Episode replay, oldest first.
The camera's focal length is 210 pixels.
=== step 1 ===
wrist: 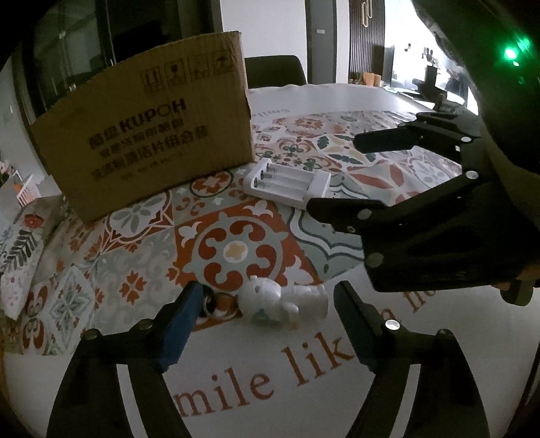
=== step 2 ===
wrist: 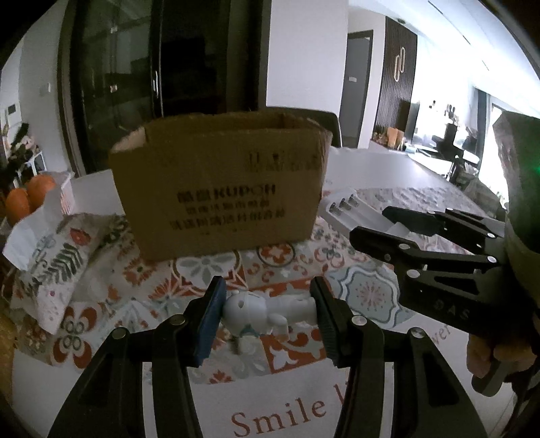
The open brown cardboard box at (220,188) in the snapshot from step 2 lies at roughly 201 mm from the camera.
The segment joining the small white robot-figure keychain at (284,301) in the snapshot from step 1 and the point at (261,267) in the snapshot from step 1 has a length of 44 mm.
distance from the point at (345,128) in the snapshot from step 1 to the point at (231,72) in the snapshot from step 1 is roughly 224 mm
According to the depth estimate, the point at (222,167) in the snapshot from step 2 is 188 mm from the camera.
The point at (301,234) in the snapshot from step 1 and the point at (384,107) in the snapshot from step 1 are 501 mm apart.
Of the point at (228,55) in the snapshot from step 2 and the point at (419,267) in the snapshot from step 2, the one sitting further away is the point at (228,55) in the snapshot from step 2.
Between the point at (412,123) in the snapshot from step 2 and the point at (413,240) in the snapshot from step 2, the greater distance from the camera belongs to the point at (412,123) in the snapshot from step 2.
